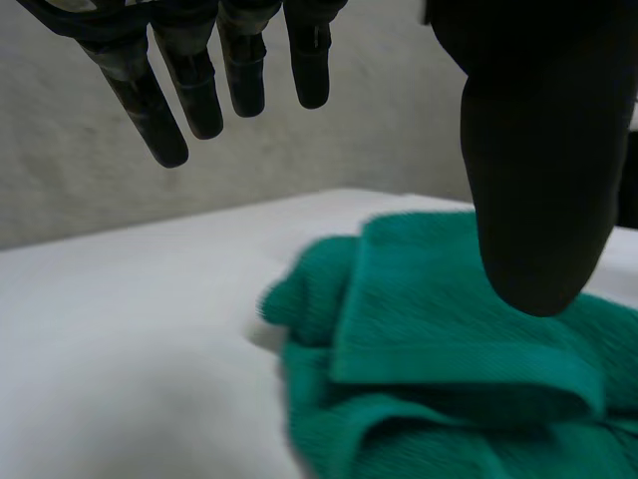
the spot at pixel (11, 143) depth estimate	50 cm
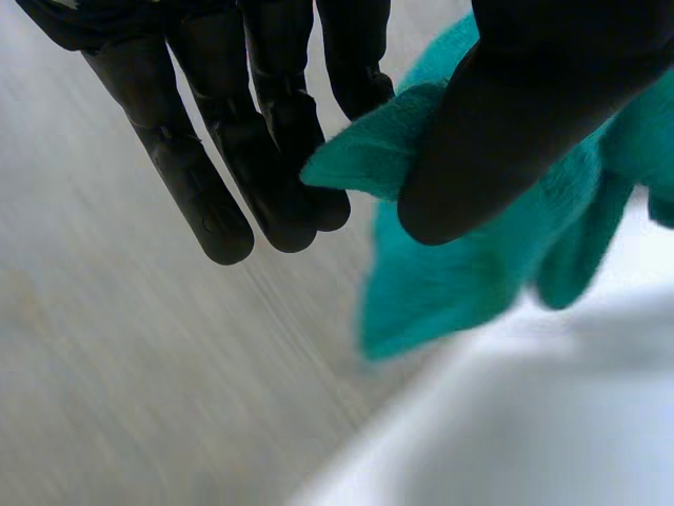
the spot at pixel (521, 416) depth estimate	43 cm
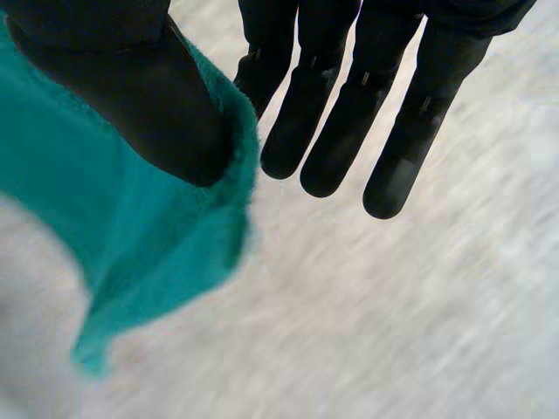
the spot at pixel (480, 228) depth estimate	55 cm
